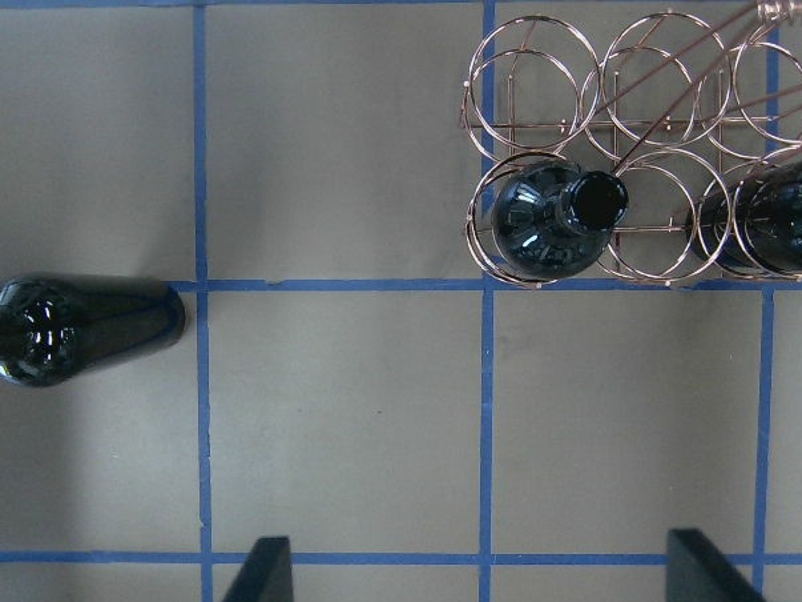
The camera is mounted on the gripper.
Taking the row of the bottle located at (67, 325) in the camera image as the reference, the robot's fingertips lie below it.
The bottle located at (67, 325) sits 37.1 cm from the camera.
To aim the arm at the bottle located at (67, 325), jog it 23.2 cm left and 3.5 cm up.
